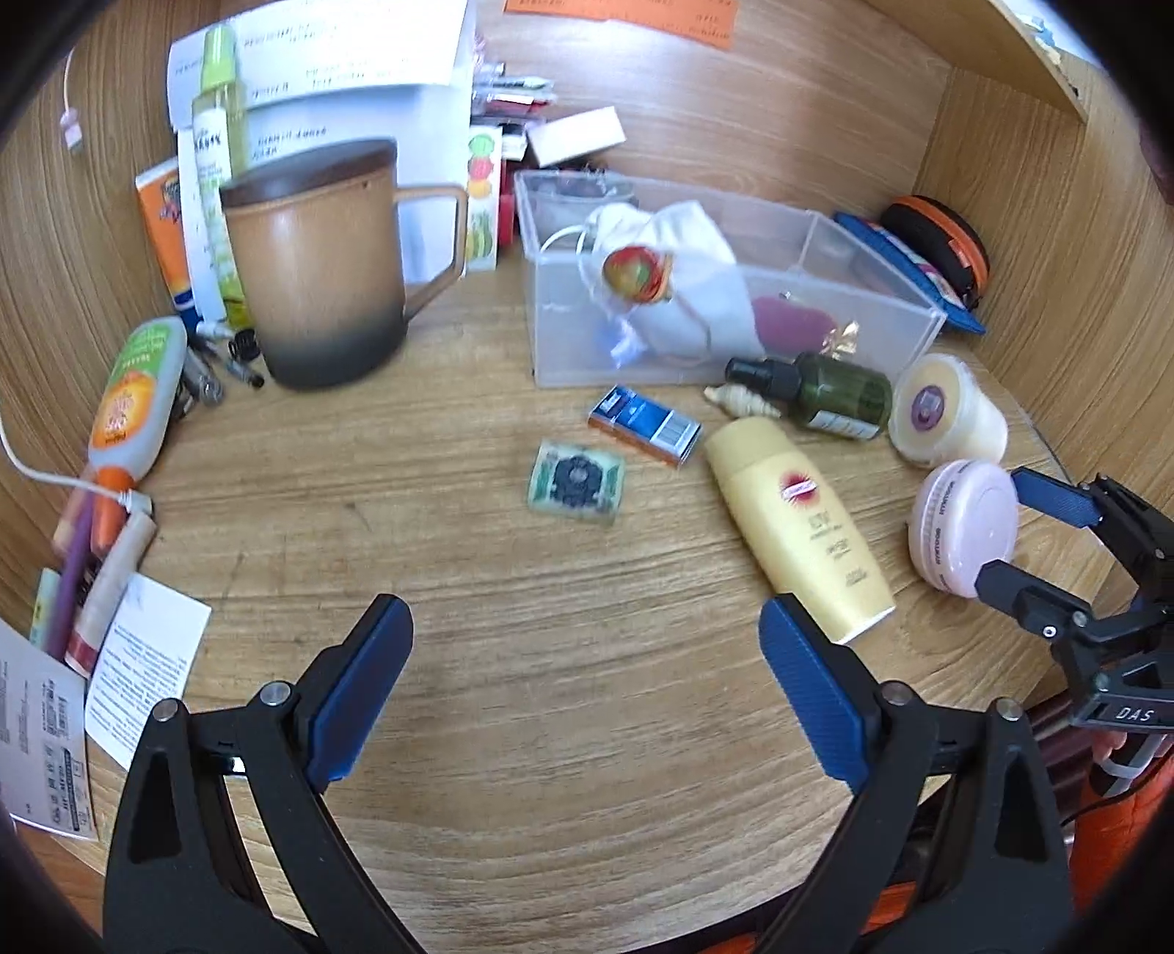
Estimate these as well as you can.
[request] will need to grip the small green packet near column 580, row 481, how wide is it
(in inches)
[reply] 1.4
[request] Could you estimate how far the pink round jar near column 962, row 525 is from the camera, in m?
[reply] 0.137
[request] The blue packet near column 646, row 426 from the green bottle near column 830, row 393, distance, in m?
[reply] 0.098
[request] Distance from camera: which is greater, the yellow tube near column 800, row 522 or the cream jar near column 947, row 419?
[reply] cream jar
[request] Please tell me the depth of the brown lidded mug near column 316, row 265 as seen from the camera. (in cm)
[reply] 15.1
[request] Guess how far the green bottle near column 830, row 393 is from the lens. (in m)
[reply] 0.203
